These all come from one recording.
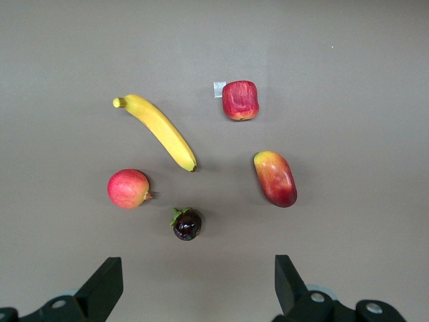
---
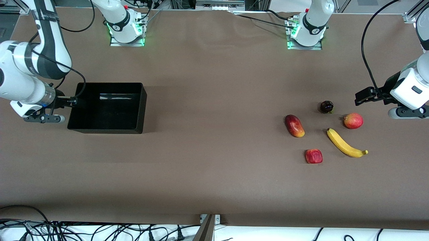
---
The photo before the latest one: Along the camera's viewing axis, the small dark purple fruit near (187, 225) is 52 cm out.
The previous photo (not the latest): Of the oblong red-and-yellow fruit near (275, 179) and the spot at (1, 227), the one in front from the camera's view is the oblong red-and-yellow fruit near (275, 179).
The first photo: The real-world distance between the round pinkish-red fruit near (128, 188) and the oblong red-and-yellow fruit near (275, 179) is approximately 28 cm.
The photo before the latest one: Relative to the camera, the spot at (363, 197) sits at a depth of 55 cm.
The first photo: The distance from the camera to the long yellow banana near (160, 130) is 50 cm.
